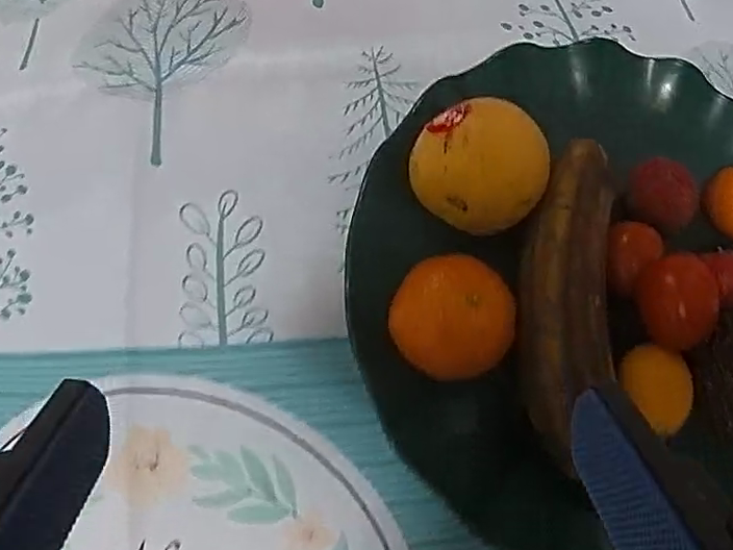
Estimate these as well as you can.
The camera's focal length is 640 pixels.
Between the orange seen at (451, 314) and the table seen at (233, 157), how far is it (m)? 0.130
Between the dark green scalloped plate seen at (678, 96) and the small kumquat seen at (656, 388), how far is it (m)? 0.152
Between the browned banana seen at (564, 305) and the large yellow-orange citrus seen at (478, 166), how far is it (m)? 0.060
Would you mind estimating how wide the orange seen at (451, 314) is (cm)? 4.5
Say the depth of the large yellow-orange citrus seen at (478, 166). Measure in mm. 231
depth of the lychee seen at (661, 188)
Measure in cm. 24.6
